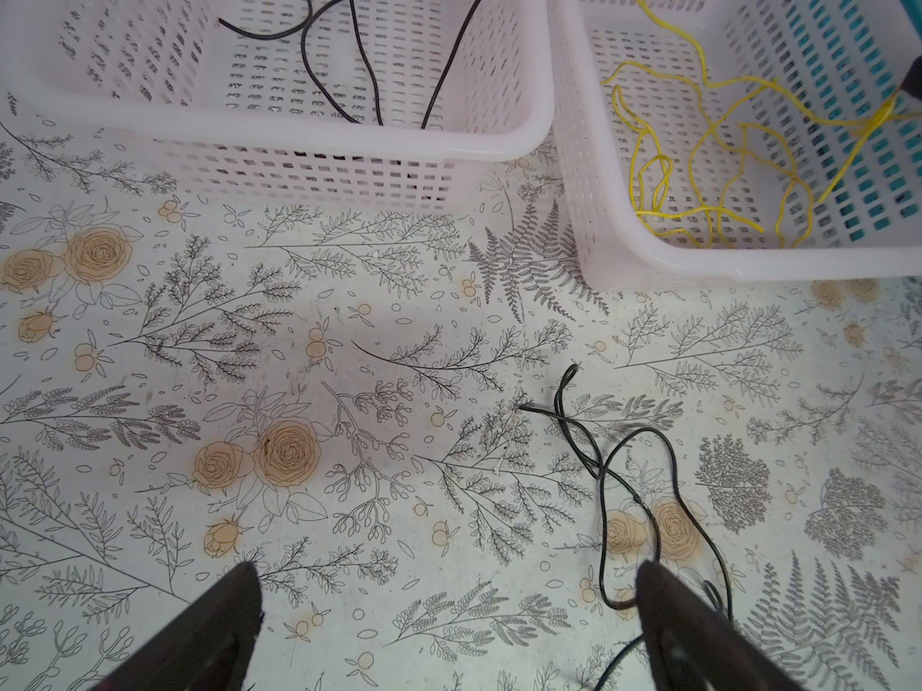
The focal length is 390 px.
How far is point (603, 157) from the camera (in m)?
0.20
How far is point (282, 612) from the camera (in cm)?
22.1
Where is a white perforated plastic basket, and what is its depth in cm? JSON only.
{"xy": [143, 68], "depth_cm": 24.2}
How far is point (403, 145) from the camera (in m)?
0.19
